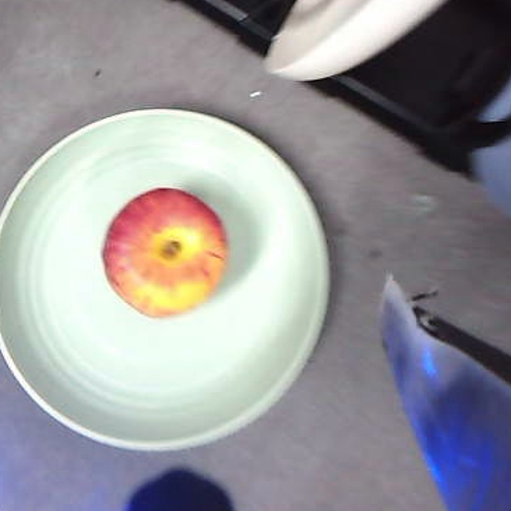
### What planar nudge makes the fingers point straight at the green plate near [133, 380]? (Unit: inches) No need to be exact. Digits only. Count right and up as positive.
-1, -7

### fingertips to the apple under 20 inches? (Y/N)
Y

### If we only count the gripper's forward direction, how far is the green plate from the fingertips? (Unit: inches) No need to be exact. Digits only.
8

